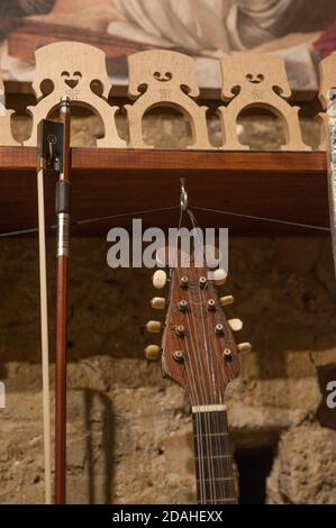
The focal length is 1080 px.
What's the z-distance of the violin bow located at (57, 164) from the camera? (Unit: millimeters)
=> 990 millimeters
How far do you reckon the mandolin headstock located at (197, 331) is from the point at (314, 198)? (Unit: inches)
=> 7.8 inches
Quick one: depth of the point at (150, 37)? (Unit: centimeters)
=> 125.7 centimeters
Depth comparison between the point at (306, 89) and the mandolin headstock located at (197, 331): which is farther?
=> the point at (306, 89)
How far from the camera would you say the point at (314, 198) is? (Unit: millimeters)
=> 1114 millimeters
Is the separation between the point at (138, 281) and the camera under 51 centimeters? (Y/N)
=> N
